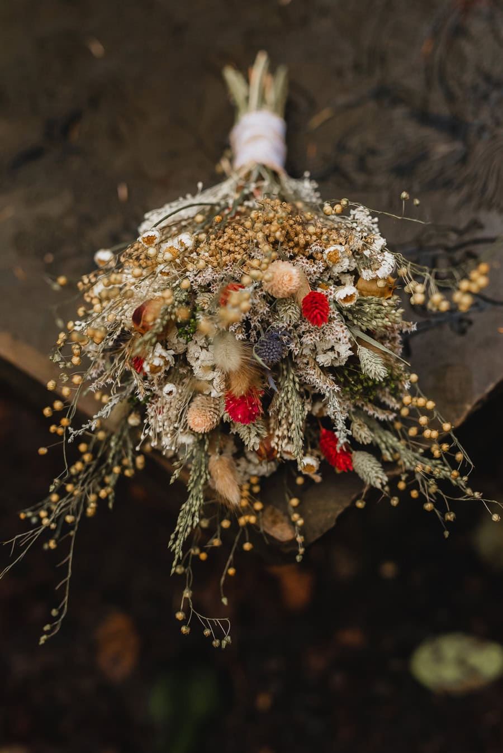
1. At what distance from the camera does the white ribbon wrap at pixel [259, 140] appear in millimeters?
The camera is 634 millimeters from the white ribbon wrap at pixel [259, 140].
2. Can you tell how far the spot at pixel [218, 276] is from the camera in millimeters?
Approximately 454 millimeters.
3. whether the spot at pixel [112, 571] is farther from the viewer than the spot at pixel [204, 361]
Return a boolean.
true
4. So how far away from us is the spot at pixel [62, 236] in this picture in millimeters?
Roughly 655 millimeters from the viewpoint.
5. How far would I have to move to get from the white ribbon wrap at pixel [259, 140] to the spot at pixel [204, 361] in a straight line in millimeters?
Estimated: 269 millimeters.
